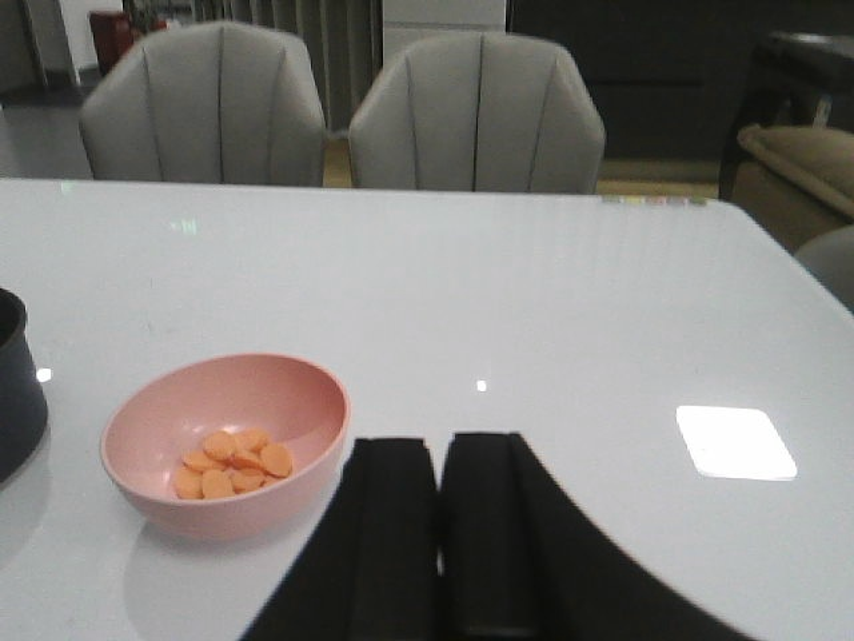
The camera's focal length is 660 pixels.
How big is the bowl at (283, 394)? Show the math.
Actual size ≈ 13.1 cm
Opposite edges: (126, 496), (343, 387)
Size in pixels = √((343 - 126)² + (496 - 387)²) = 243 px
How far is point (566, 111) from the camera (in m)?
1.207
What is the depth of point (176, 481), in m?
0.383
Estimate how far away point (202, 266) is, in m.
0.685
